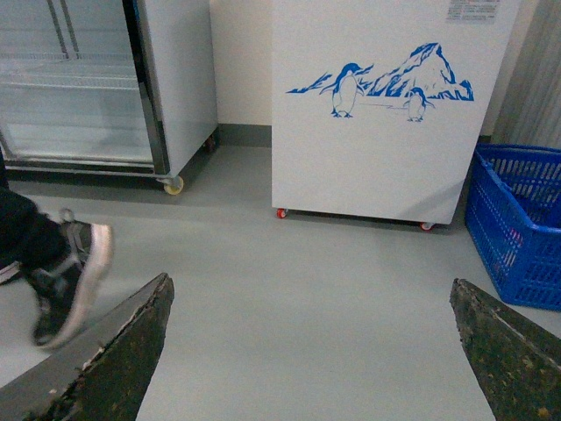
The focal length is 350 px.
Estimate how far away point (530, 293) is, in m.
0.74
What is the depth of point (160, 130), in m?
0.97
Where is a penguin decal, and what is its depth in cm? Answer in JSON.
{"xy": [417, 103], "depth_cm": 79.9}
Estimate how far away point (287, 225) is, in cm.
99.8
